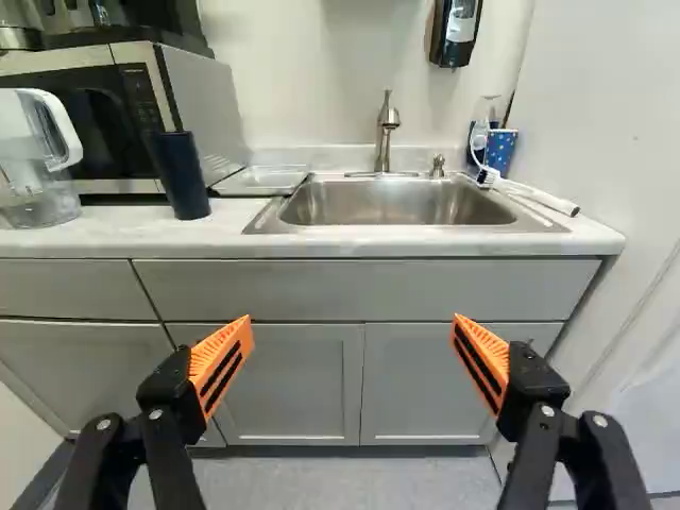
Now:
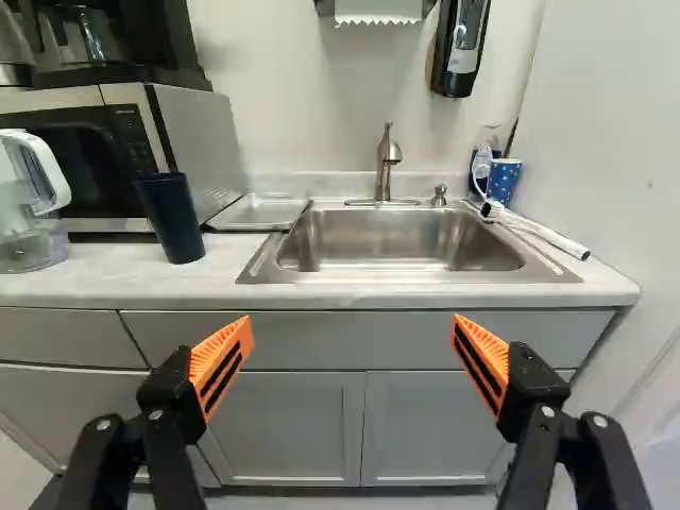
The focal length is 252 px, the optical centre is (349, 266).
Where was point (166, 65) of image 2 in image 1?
[171, 28]
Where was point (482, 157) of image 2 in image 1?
[480, 129]
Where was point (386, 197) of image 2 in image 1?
[385, 168]
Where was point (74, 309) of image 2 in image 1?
[87, 260]
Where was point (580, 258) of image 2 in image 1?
[570, 215]
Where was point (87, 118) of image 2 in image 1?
[97, 79]
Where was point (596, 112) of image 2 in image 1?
[588, 74]
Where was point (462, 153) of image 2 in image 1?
[460, 125]
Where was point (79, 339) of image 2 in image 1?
[91, 291]
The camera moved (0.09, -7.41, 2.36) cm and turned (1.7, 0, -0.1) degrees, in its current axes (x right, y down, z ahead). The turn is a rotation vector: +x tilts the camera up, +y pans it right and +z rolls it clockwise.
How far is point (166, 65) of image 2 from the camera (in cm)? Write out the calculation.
Match in image 1: (171, 28)
Lens distortion: too large to triangulate
Depth by eye ≈ 51.2 cm
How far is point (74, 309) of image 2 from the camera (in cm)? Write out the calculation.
Match in image 1: (87, 260)
Lens distortion: too large to triangulate
Depth by eye ≈ 43.1 cm
